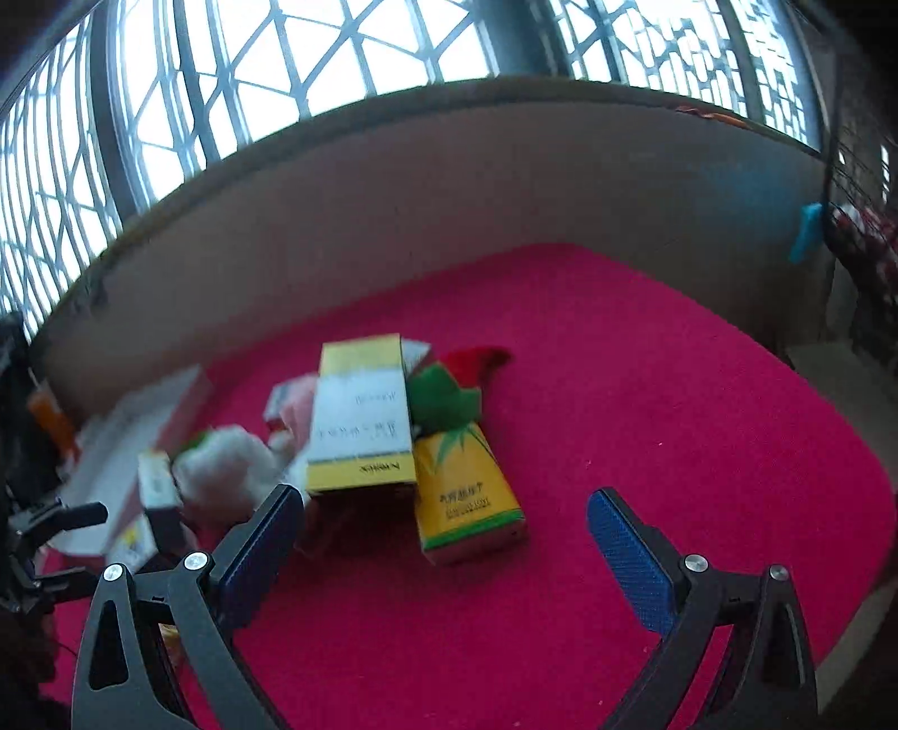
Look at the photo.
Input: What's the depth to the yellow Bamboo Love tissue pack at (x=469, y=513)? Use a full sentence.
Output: The yellow Bamboo Love tissue pack at (x=469, y=513) is at a depth of 15.6 centimeters.
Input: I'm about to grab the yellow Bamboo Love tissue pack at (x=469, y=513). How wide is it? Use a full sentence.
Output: The span of the yellow Bamboo Love tissue pack at (x=469, y=513) from edge to edge is 4.6 centimeters.
